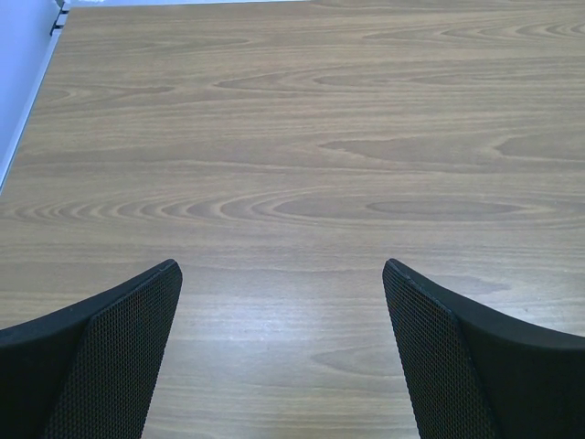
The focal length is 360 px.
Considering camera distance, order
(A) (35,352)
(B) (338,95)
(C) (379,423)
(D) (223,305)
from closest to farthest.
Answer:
1. (A) (35,352)
2. (C) (379,423)
3. (D) (223,305)
4. (B) (338,95)

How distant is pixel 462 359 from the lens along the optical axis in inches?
3.19

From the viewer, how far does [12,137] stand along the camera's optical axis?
437 millimetres

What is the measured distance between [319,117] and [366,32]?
0.479 ft

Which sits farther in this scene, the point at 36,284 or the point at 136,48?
the point at 136,48

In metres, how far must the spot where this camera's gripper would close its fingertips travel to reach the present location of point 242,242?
0.216

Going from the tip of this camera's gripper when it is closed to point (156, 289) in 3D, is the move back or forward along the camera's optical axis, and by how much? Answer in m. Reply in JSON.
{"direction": "back", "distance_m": 0.025}

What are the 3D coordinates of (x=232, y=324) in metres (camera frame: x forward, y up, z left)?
(0.332, -0.093, 0.058)

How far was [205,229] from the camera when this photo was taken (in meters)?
0.368

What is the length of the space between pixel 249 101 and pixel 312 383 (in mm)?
315

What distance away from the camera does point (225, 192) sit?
0.382 m

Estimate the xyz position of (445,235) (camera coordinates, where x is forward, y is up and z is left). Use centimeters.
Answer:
(35.0, -1.1, -14.8)

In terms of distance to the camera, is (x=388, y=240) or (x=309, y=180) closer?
(x=388, y=240)

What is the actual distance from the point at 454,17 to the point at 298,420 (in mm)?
500

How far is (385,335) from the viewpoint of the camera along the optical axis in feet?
1.049

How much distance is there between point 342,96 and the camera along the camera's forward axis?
41.9cm

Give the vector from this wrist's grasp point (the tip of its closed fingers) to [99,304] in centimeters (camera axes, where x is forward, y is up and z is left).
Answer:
(-5.2, -0.3, 4.7)

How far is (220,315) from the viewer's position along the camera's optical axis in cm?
33.5

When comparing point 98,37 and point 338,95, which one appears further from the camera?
point 98,37

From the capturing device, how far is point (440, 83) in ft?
1.371

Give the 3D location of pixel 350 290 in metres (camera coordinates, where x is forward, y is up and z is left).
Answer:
(0.336, -0.062, -0.052)

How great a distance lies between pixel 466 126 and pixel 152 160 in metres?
0.354

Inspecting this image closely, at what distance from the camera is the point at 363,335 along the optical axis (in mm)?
321

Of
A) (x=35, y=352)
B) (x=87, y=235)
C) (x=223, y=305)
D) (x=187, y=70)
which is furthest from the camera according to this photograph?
(x=187, y=70)

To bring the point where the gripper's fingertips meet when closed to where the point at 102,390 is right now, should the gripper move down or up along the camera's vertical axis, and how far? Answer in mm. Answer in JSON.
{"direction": "down", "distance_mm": 24}

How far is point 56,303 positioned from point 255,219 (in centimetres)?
21.3

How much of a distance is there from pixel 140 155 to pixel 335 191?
225 millimetres
